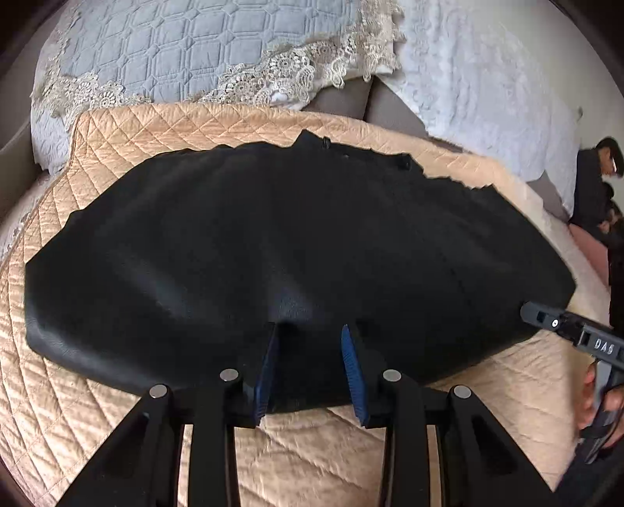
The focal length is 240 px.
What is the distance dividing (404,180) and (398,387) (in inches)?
10.77

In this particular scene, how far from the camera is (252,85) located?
10.70 inches

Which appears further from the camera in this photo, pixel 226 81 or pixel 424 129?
pixel 424 129

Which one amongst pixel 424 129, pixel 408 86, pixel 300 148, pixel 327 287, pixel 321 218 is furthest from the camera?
pixel 424 129

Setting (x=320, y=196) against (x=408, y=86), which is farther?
(x=408, y=86)

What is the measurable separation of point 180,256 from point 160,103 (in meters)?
0.291

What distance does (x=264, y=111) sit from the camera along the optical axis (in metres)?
0.296

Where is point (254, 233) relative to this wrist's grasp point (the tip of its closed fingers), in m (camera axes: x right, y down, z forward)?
(-0.034, -0.056, 0.021)

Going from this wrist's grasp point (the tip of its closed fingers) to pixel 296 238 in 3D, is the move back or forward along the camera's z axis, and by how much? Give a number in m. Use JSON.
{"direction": "forward", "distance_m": 0.024}

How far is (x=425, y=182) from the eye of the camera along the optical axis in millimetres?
285

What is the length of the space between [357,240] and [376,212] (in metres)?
0.046

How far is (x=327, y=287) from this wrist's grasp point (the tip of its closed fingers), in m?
0.026

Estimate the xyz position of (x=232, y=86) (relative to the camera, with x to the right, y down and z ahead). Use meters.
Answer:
(-0.111, -0.265, 0.266)

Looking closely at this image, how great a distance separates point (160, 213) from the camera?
0.150m

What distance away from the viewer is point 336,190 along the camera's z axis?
0.202 metres

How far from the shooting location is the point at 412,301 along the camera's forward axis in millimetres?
139

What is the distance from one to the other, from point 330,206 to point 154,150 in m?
0.263

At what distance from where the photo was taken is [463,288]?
0.505 feet

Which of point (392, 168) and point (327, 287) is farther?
point (392, 168)

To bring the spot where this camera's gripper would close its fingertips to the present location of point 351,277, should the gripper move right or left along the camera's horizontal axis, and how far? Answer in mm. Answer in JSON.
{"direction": "right", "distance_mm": 26}

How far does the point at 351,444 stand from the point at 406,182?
0.925ft

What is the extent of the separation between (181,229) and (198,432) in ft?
0.430

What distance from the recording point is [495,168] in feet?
1.284

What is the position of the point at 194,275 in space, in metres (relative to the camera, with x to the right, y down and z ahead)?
(-0.065, 0.005, 0.125)

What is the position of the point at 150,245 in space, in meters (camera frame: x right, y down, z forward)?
(-0.103, -0.014, 0.132)

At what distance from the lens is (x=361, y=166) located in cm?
25.7

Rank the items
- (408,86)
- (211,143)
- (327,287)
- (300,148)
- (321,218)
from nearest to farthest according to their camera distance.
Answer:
(327,287) < (321,218) < (300,148) < (211,143) < (408,86)
